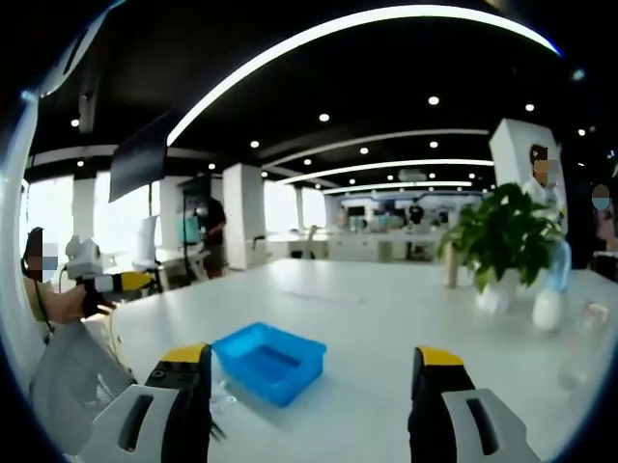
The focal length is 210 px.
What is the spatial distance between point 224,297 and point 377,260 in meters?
2.261

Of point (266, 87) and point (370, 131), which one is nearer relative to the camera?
point (266, 87)

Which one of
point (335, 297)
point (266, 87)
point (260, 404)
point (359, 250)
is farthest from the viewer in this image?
point (359, 250)

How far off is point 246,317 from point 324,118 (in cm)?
283.6

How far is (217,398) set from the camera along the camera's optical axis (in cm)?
22.3

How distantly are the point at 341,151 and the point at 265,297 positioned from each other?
13.452 feet

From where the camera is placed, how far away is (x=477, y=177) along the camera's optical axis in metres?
3.549

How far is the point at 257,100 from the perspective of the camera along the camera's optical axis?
2.093 meters

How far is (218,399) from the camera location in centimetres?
22.1

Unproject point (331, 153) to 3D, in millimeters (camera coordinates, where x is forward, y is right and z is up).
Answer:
(4134, 447, 2060)

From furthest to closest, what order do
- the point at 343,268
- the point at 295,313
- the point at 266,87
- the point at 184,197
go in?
the point at 266,87
the point at 184,197
the point at 343,268
the point at 295,313

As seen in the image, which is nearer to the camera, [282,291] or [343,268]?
[282,291]

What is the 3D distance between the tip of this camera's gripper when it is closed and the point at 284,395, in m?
0.166

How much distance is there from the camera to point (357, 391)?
246mm

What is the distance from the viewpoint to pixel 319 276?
95.0cm

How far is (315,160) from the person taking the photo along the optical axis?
4539mm

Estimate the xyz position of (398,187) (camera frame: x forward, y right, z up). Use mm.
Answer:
(4611, 2162, 1500)

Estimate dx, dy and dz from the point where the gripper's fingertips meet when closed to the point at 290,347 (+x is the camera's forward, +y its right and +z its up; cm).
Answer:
(21.4, -4.2, -11.9)

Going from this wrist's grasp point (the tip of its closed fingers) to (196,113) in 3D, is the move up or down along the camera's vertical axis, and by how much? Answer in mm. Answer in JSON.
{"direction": "up", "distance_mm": 1521}

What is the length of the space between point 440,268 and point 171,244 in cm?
437.1

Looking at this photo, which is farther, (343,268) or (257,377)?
(343,268)

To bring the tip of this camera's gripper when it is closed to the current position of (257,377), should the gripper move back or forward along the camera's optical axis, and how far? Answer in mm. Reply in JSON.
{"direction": "forward", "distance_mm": 103}

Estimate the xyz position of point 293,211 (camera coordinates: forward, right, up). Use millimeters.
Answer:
(5138, -462, 919)

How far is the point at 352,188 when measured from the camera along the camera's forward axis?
16.164ft

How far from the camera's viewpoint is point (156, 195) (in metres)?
3.182

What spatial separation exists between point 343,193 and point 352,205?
1.347 feet

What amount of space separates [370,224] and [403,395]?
4.955 metres
